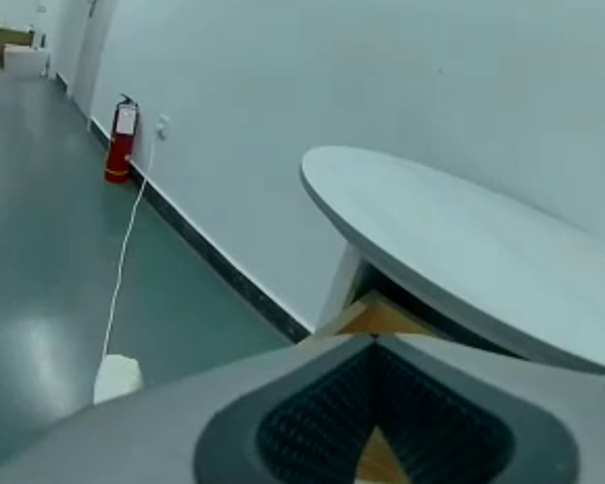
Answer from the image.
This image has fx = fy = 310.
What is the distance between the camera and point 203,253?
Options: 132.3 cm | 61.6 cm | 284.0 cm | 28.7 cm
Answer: 132.3 cm
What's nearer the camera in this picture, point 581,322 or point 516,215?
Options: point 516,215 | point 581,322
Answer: point 581,322
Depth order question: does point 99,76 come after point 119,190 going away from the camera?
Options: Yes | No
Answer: Yes
